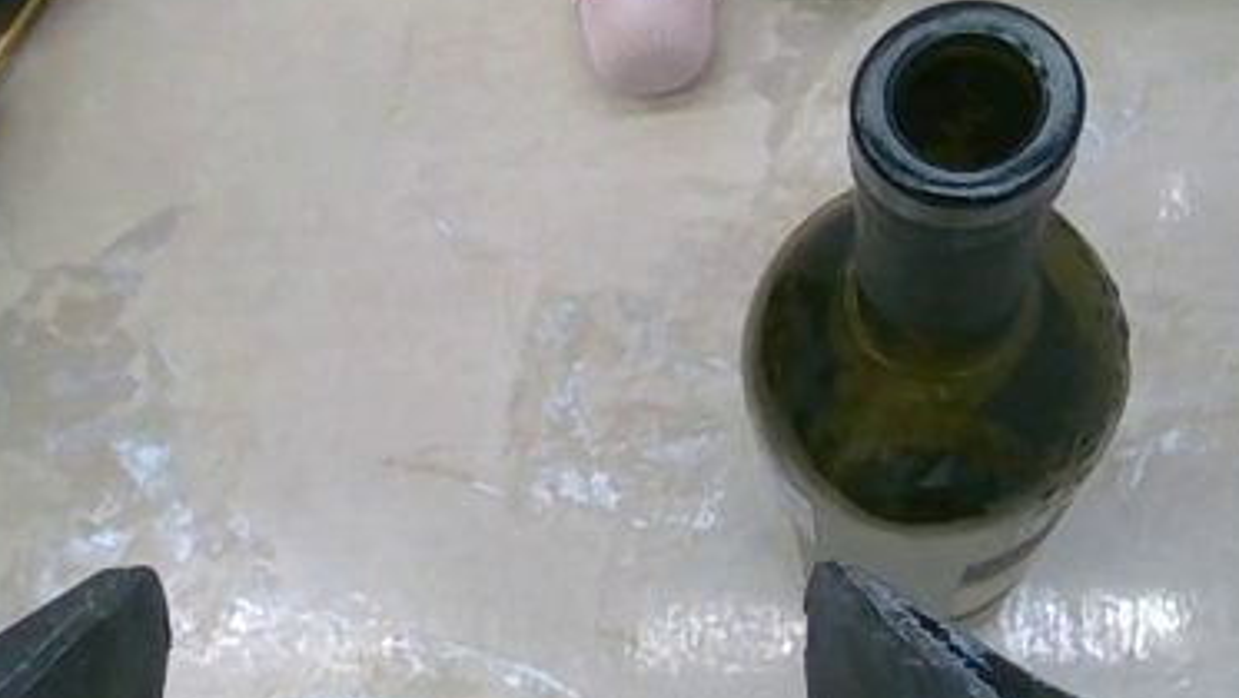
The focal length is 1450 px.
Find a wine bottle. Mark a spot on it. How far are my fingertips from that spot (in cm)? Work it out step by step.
Where the fingertips would meet: pixel (470, 678), depth: about 14.8 cm
Wine bottle: pixel (935, 383), depth: about 25.1 cm
Forward = object depth - fingertip depth = 25.1 - 14.8 = 10.3 cm
Right of the fingertips: about 8.0 cm
Down from the fingertips: about -3.3 cm
Total distance = sqrt(forward^2 + right^2 + down^2) = sqrt(10.3^2 + 8.0^2 + (-3.3)^2) = 13.5 cm
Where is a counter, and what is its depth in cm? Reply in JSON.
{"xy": [450, 603], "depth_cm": 48.6}
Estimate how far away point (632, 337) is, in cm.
49.5
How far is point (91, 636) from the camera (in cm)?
11.9
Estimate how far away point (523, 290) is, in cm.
51.0
